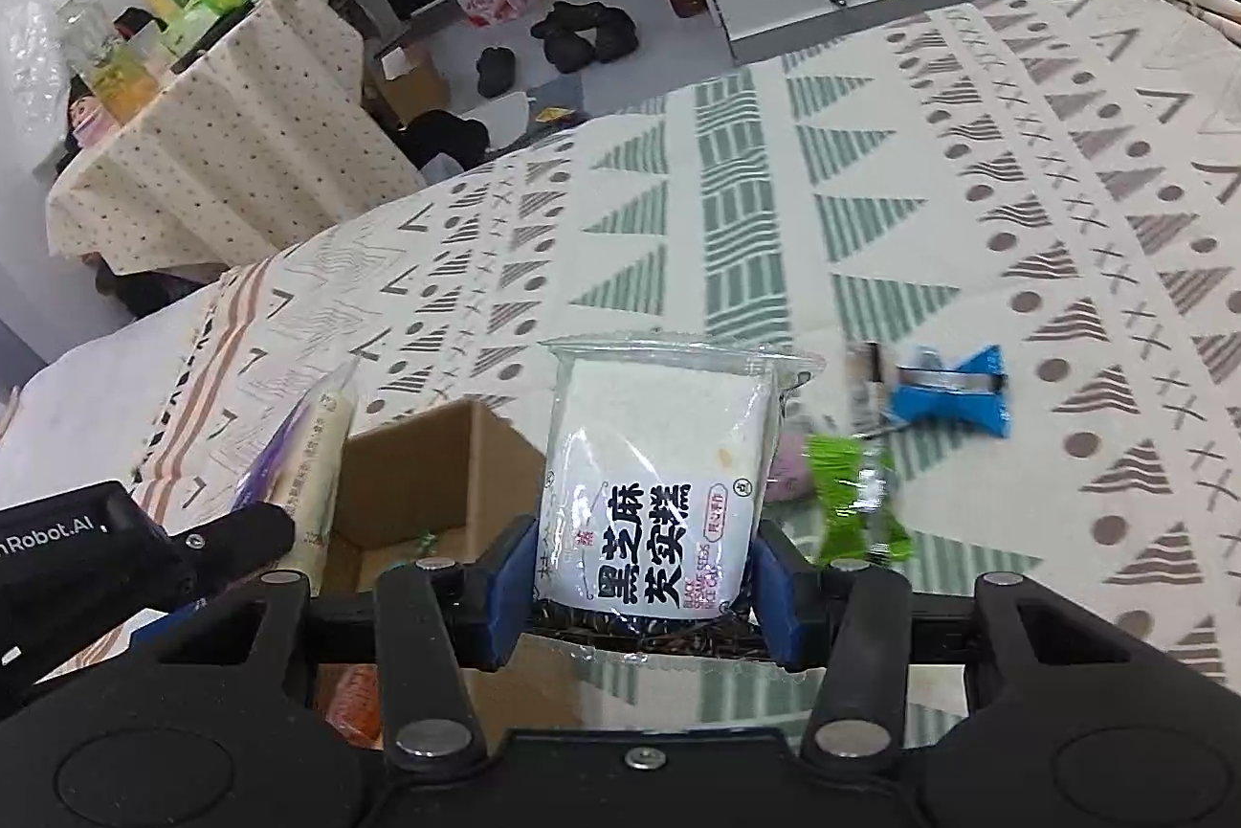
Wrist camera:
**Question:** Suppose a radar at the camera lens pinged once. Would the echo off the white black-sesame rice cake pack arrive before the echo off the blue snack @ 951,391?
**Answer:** Yes

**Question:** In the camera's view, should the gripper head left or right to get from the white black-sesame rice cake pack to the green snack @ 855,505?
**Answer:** Right

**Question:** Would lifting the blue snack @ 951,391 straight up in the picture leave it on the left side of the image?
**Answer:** No

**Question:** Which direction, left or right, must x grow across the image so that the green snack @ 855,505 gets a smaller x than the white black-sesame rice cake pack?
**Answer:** Left

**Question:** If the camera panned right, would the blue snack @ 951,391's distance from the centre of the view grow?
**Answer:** No

